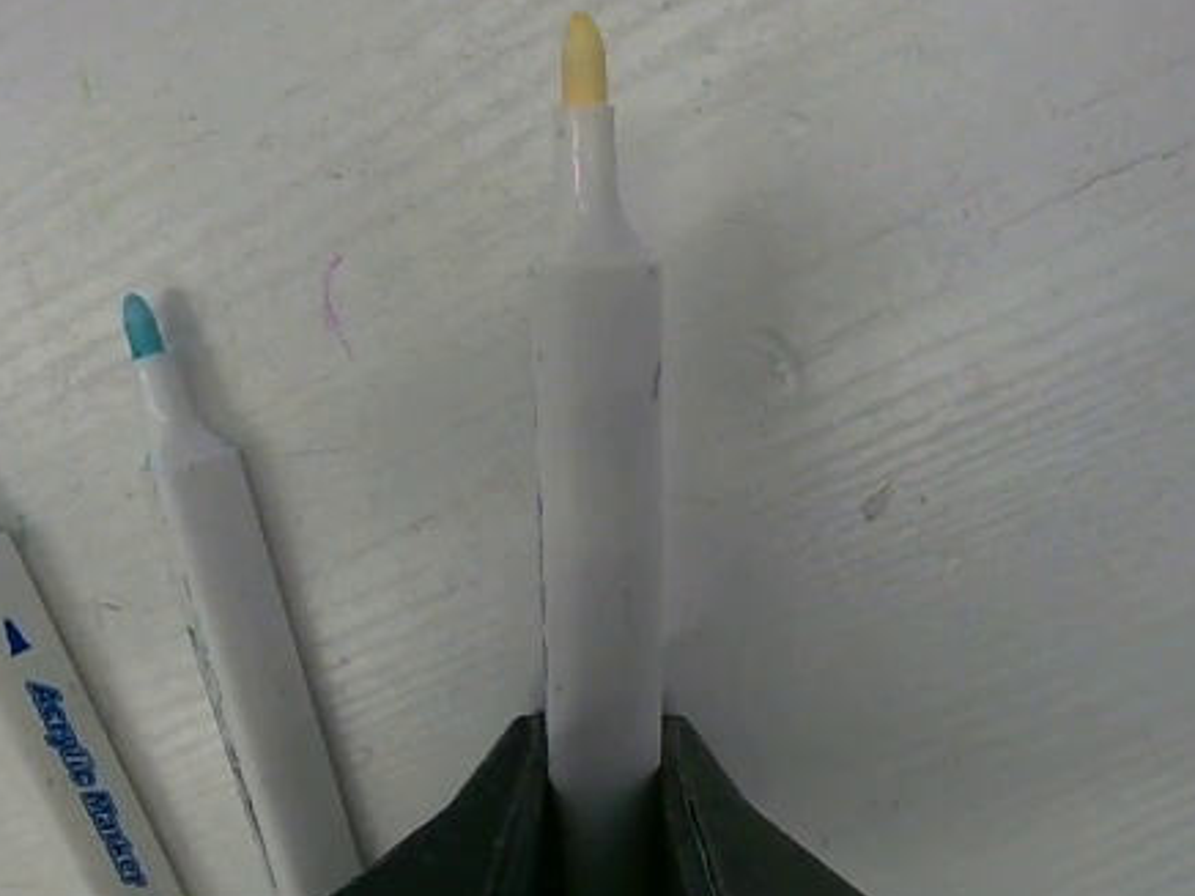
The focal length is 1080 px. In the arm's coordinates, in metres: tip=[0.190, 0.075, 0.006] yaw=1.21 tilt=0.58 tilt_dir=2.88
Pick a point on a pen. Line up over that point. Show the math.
Pen: at (596, 283)
Spot straight below the gripper: (603, 705)
Gap right in the image ≈ 0.002 m
Gap up in the image ≈ 0.059 m
Image right, in the arm's axes = (cos(yaw), sin(yaw)) = (cos(1.21), sin(1.21)) = (0.353, 0.936)
Image up, in the arm's axes = (-sin(yaw), cos(yaw)) = (-0.936, 0.353)
Move = gap right × image right + gap up × image up = 0.002 × (0.353, 0.936) + 0.059 × (-0.936, 0.353) = (-0.055, 0.023) m
Target = tip + move = (0.190, 0.075) + (-0.055, 0.023) = (0.135, 0.098) m
Distance to move = √((-0.055)² + 0.023²) = 0.060 m
Lined up before moving (within 0.02 m)? 0.060 ≥ 0.02, so no
